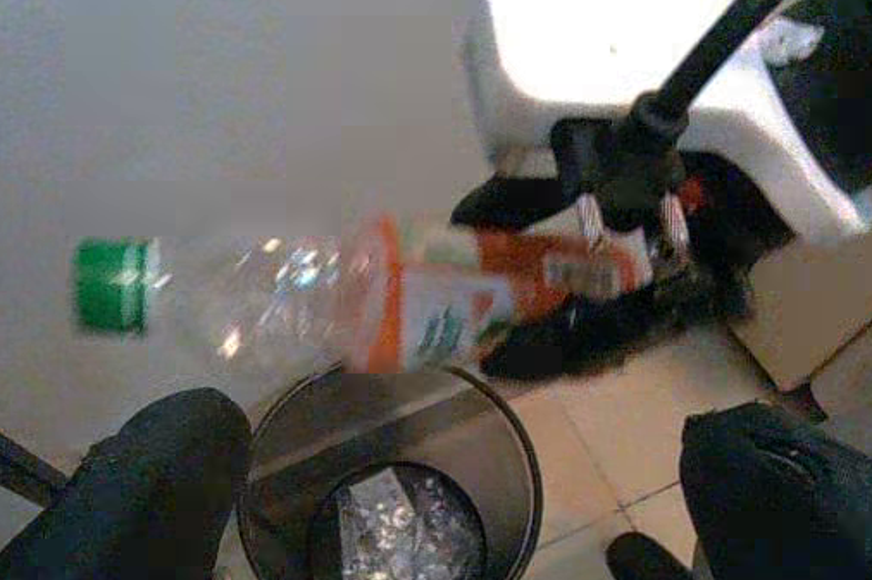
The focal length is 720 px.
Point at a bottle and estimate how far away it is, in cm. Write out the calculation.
Pixel: (414, 295)
Edge pixels: (359, 233), (371, 372)
Apparent size = sqrt((371 - 359)^2 + (372 - 233)^2) = 140 px
True size: about 3.9 cm
Distance from the camera = focal length * true size / apparent size = 720 * 3.9 / 140 = 20.1 cm
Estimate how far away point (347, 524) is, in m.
0.790
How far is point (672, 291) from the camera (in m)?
0.181
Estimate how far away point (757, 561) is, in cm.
8.3
